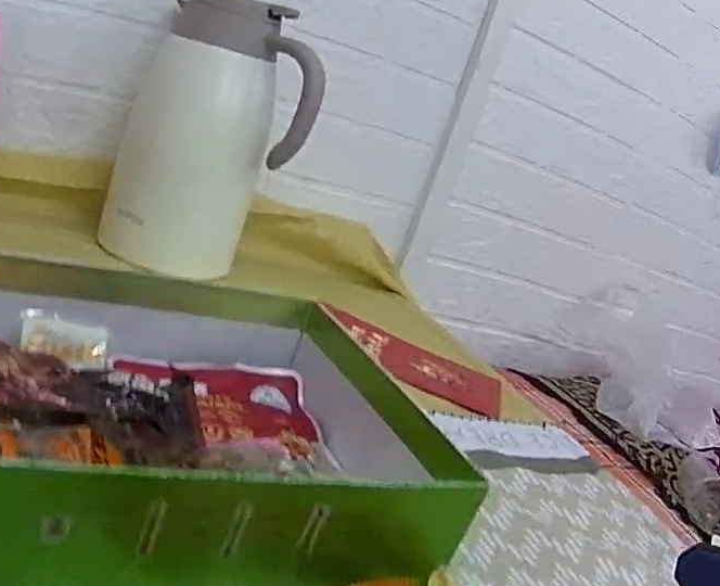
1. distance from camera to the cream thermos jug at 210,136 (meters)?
0.676 meters
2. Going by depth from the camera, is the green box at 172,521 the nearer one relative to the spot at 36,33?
Yes
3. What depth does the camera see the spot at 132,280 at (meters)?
0.468 meters
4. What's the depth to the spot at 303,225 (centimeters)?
86.1 centimeters
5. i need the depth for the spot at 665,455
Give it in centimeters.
99.2 centimeters
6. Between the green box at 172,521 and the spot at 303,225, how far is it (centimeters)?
58.8 centimeters
